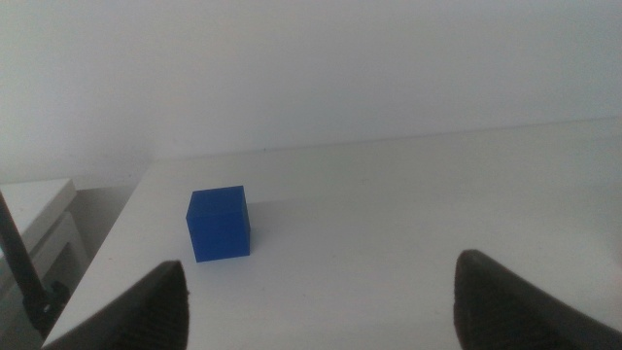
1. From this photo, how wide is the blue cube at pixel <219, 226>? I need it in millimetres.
54 millimetres, roughly.
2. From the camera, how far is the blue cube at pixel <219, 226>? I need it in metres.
Close to 0.403 metres.
